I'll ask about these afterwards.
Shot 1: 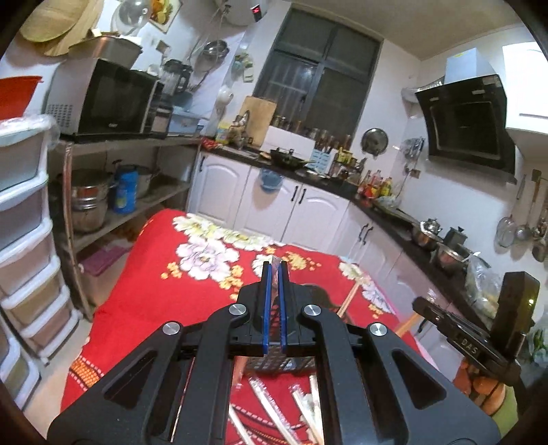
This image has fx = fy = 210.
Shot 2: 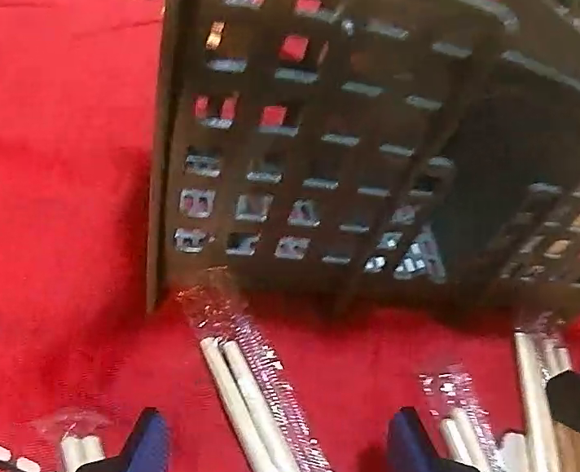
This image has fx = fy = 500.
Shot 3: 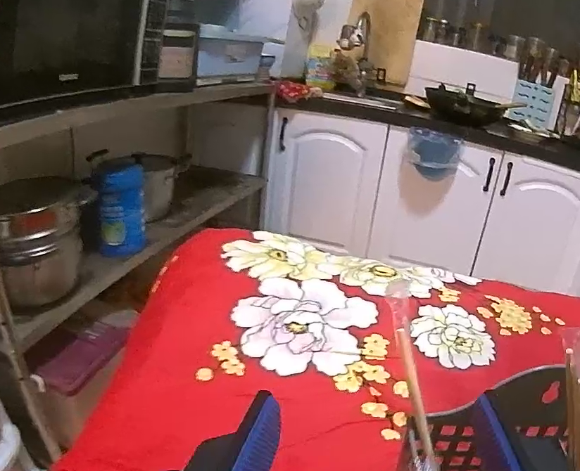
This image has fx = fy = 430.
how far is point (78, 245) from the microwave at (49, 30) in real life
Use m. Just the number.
0.41
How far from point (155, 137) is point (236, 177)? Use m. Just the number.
0.34
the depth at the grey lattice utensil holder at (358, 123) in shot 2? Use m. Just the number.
0.11
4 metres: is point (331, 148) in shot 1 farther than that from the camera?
no
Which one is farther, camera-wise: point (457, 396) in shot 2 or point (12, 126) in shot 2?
point (12, 126) in shot 2
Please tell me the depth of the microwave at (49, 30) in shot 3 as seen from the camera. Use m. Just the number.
0.60
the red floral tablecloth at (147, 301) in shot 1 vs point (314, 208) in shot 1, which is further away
point (314, 208) in shot 1
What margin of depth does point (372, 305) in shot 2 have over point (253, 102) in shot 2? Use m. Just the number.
0.06
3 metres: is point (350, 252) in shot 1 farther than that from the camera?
no
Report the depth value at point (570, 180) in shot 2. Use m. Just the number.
0.13
